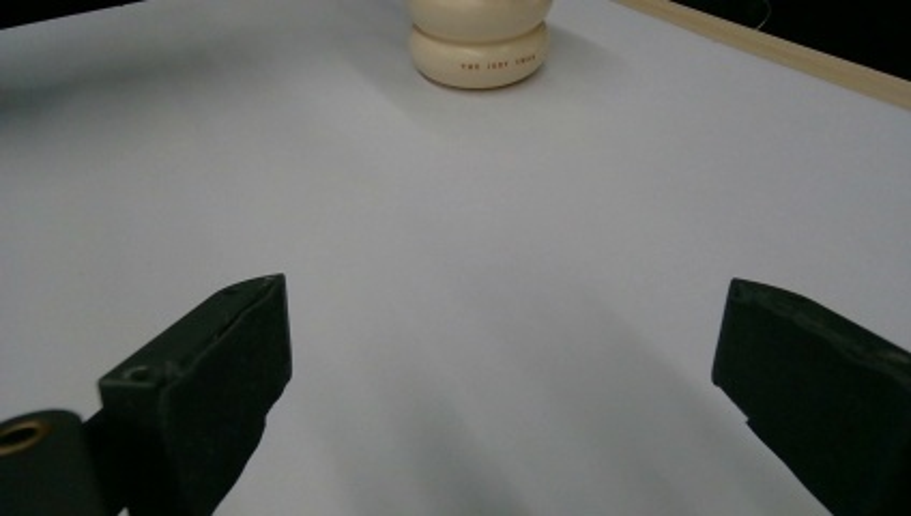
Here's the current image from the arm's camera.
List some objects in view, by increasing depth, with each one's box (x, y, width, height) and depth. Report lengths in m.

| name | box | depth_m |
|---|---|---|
| cream wooden object | [408, 0, 144, 88] | 0.307 |
| cream wooden object | [619, 0, 292, 110] | 0.381 |

